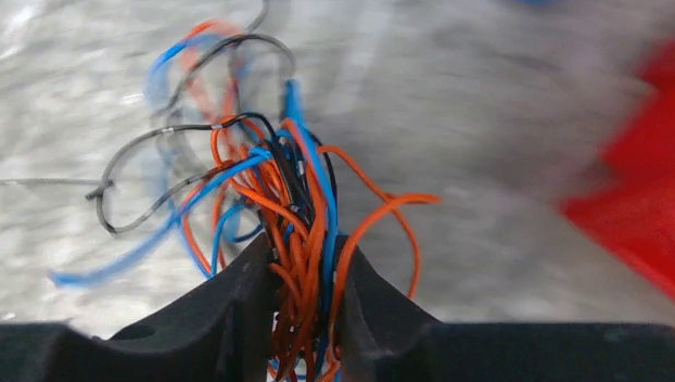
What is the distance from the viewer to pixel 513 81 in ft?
0.512

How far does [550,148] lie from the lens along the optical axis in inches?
6.31

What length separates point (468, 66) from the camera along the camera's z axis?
155 millimetres

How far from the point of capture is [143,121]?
159 mm

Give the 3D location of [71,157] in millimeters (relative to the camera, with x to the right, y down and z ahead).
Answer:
(-94, -12, 162)

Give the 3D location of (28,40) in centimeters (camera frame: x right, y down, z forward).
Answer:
(-10.5, -5.1, 15.4)

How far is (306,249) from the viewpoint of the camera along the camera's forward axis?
12.3cm

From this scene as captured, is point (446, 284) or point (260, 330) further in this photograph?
point (446, 284)

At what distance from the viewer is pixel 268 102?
158mm

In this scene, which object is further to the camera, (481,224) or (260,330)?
(481,224)

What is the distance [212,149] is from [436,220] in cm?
8.2

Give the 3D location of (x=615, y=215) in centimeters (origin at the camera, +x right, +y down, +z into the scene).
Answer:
(7.6, 0.7, 13.1)

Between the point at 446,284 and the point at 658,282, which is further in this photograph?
the point at 446,284

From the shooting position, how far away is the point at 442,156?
0.161 meters

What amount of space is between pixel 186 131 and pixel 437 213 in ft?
0.300

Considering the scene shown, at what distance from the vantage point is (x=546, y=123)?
159 millimetres

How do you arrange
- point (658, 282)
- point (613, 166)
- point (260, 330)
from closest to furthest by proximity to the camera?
point (260, 330), point (658, 282), point (613, 166)

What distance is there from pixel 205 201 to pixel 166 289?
0.037m

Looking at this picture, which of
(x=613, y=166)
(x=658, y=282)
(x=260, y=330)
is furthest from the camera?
(x=613, y=166)

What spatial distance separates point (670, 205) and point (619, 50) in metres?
0.063

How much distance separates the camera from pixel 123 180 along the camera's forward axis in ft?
0.537

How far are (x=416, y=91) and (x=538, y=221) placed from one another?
2.46 inches

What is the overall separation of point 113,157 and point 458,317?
0.136m
